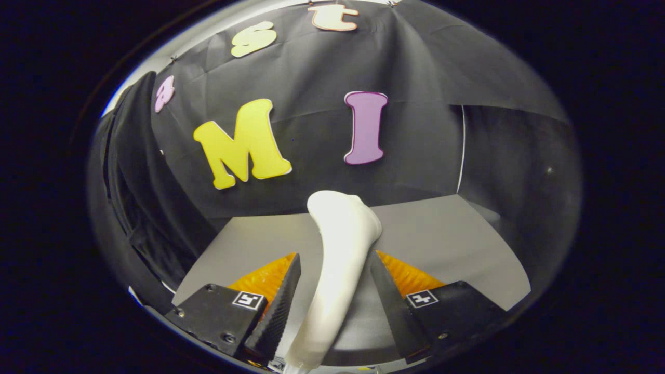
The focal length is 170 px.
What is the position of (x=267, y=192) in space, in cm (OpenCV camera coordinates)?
(-26.9, 1.4, 61.1)

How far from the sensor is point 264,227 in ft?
0.914

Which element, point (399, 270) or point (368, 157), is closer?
point (399, 270)

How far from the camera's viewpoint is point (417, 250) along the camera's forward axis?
173 millimetres

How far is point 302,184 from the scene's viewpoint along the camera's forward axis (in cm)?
60.5

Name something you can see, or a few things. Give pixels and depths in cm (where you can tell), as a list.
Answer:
- pale grey table (456,243): 15.9 cm
- dark garment (140,197)

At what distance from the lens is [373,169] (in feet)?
1.999

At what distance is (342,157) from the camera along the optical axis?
22.64 inches

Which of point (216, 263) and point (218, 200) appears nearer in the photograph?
point (216, 263)

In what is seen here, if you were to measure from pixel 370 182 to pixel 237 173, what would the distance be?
1.694 feet

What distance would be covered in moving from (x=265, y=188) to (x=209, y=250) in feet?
1.322

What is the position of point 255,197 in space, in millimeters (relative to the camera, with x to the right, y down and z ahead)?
(-327, 34, 612)

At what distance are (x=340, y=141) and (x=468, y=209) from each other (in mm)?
448

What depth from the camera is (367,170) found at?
61.2cm

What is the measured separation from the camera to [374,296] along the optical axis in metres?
0.130

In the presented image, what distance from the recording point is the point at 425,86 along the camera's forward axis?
42.2 cm

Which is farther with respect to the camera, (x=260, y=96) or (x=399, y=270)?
(x=260, y=96)

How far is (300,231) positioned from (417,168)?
1.735 ft
